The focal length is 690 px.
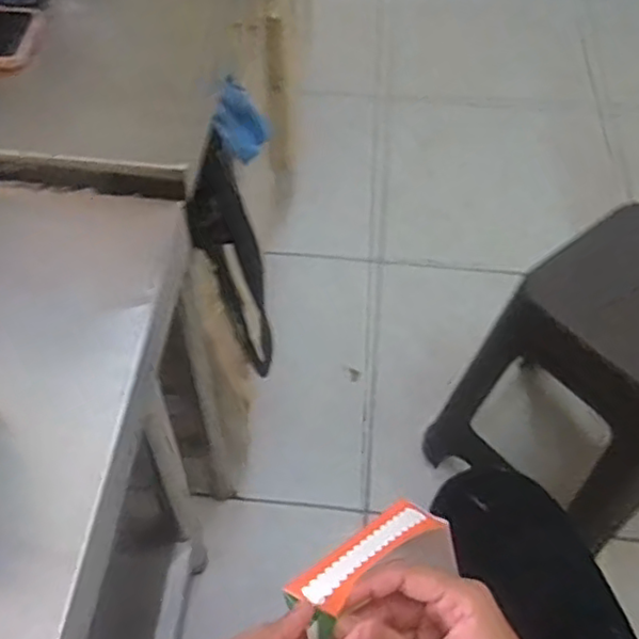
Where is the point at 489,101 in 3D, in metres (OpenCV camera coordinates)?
(0.458, -0.586, 1.929)

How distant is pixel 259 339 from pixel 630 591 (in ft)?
2.643

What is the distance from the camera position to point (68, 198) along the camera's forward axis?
57.6 cm

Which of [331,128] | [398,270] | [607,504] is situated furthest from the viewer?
[331,128]

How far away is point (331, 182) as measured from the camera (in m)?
1.816

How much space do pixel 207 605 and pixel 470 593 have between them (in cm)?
89.5

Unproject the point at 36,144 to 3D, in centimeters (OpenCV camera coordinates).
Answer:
(-27.5, -16.9, 67.7)

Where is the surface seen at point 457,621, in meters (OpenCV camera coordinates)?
(0.075, 0.165, 0.373)

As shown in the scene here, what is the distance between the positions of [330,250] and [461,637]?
149.9cm

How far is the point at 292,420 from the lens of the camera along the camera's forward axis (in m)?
1.434

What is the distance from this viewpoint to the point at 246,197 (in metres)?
1.434

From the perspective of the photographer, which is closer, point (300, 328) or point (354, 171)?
point (300, 328)

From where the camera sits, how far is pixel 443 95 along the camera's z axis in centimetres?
200.9

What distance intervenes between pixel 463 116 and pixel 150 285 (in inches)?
59.25

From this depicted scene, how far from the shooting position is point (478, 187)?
1858 millimetres

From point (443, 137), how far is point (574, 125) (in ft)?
1.109

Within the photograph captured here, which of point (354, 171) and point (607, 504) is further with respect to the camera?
point (354, 171)

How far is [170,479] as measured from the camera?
2.924 ft

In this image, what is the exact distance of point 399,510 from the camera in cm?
44.5

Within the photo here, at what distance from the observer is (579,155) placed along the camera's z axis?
71.75 inches

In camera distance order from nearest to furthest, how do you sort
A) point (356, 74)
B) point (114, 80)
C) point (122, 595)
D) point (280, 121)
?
point (114, 80)
point (122, 595)
point (280, 121)
point (356, 74)

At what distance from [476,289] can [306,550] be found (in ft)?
2.312

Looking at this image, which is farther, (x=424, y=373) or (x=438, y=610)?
(x=424, y=373)
